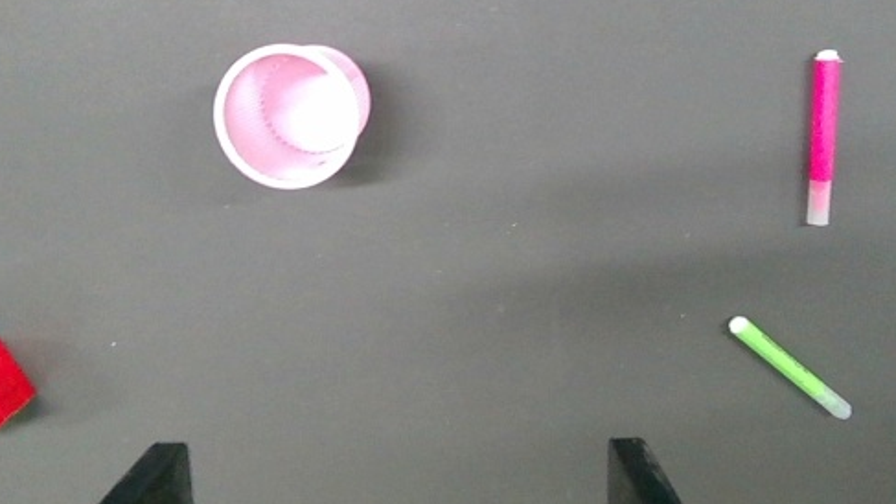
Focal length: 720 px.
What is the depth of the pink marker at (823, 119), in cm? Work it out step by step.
True size ~ 13.3 cm
Endpoints: (817, 225), (828, 51)
Size in pixels = sqrt((828 - 817)**2 + (225 - 51)**2) = 174 px
Depth = focal length * true size / size in pixels = 720 * 13.3 / 174 = 55.0 cm
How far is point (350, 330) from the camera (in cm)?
58.8
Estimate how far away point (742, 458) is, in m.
0.618
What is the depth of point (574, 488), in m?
0.627
